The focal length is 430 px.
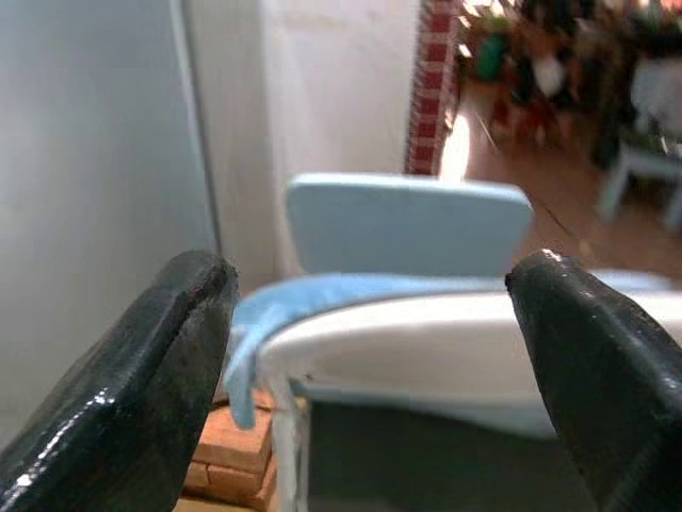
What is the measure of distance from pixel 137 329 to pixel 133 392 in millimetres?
11

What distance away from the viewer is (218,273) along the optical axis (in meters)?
0.09

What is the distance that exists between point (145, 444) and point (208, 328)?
0.02m

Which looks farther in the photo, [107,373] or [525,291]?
[525,291]

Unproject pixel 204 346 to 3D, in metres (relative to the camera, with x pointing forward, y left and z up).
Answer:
(0.078, 0.025, -0.017)

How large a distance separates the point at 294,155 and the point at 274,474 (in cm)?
66.2

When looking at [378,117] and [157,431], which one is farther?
[378,117]

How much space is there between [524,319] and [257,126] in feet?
2.84

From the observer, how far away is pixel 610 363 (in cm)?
6.7

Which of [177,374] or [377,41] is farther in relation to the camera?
[377,41]

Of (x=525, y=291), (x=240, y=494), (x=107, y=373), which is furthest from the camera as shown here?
(x=240, y=494)

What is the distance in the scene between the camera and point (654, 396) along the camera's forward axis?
0.195 ft

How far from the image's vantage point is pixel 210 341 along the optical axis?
8.1 cm

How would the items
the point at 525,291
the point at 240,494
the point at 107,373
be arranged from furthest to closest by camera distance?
the point at 240,494, the point at 525,291, the point at 107,373

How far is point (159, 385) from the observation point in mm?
63

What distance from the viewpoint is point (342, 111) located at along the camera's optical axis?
91.5 centimetres

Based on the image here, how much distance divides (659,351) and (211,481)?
891 mm

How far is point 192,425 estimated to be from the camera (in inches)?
2.91

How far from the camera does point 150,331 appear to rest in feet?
0.22

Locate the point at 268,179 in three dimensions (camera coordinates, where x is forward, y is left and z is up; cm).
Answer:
(98.9, 16.6, 16.4)

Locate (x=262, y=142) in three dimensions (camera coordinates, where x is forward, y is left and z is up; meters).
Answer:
(0.930, 0.168, 0.235)

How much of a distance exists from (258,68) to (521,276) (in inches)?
35.62

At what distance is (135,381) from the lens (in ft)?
0.19
